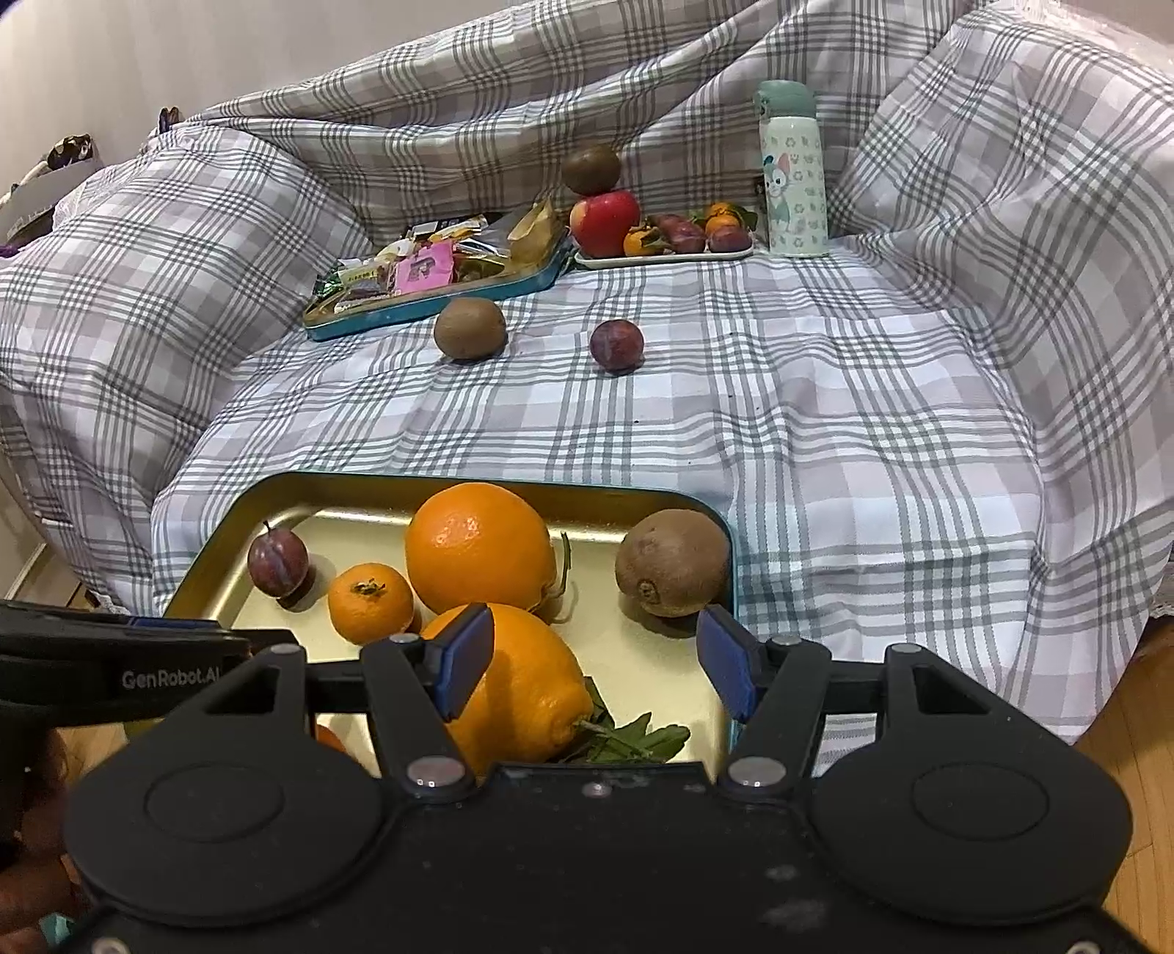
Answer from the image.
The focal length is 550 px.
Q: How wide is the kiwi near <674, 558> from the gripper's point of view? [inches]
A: 2.0 inches
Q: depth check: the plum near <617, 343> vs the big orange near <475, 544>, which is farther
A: the plum
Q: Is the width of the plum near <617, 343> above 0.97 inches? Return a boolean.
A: true
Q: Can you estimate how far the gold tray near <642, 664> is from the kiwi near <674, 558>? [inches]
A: 2.0 inches
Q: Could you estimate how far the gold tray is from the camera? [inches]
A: 9.3 inches
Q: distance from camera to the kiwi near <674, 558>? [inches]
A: 9.4 inches
